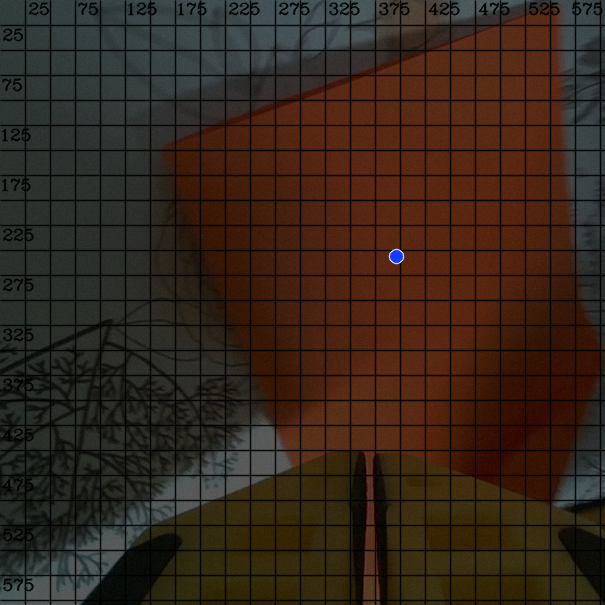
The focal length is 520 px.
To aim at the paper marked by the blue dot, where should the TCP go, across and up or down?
right by 0.6 centimeters, up by 2.8 centimeters
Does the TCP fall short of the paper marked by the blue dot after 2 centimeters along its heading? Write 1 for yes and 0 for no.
1
